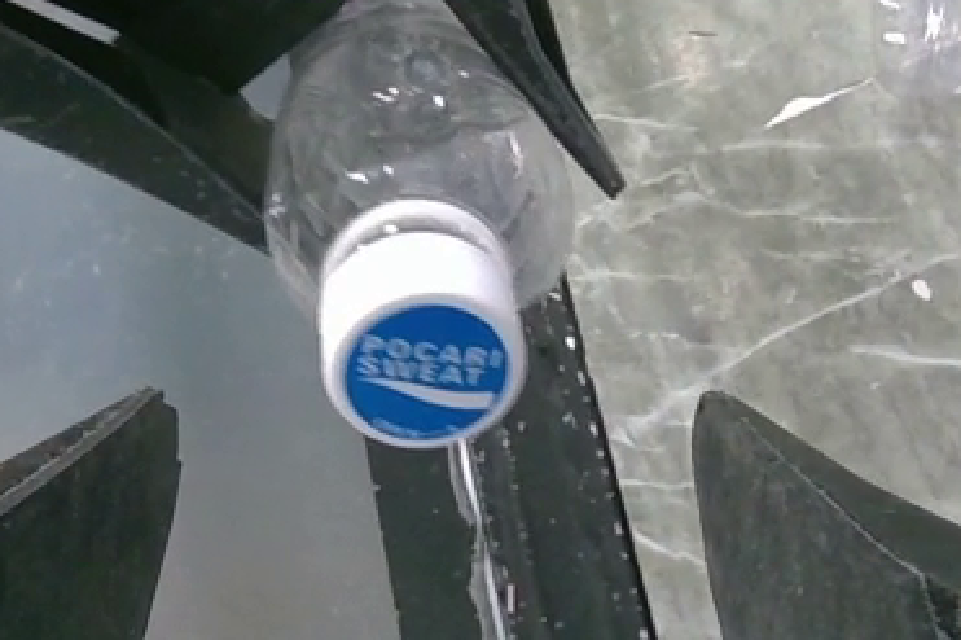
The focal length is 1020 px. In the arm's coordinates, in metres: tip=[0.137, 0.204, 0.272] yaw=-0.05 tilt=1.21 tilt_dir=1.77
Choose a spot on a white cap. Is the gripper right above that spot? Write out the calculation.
White cap: pixel (418, 317)
Where the gripper would land: (433, 414)
Error right in the picture ≈ 0.003 m
Error up in the picture ≈ 0.013 m
Picture right, in the arm's axes = (cos(yaw), sin(yaw)) = (cos(-0.05), sin(-0.05)) = (0.999, -0.050)
Picture up, in the arm's axes = (-sin(yaw), cos(yaw)) = (0.050, 0.999)
Move = error right × picture right + error up × picture up = 0.003 × (0.999, -0.050) + 0.013 × (0.050, 0.999) = (0.004, 0.013) m
Target = tip + move = (0.137, 0.204) + (0.004, 0.013) = (0.141, 0.217) m
Length of the move = √(0.004² + 0.013²) = 0.014 m
Lined up (within 0.02 m)? 0.014 < 0.02, so yes
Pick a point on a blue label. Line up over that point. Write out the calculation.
Blue label: pixel (431, 369)
Where the gripper would land: (433, 414)
Error right in the picture ≈ 0.002 m
Error up in the picture ≈ 0.006 m
Picture right, in the arm's axes = (cos(yaw), sin(yaw)) = (cos(-0.05), sin(-0.05)) = (0.999, -0.050)
Picture up, in the arm's axes = (-sin(yaw), cos(yaw)) = (0.050, 0.999)
Move = error right × picture right + error up × picture up = 0.002 × (0.999, -0.050) + 0.006 × (0.050, 0.999) = (0.002, 0.006) m
Target = tip + move = (0.137, 0.204) + (0.002, 0.006) = (0.139, 0.210) m
Length of the move = √(0.002² + 0.006²) = 0.006 m
Lined up before the move (within 0.02 m)? 0.006 < 0.02, so yes
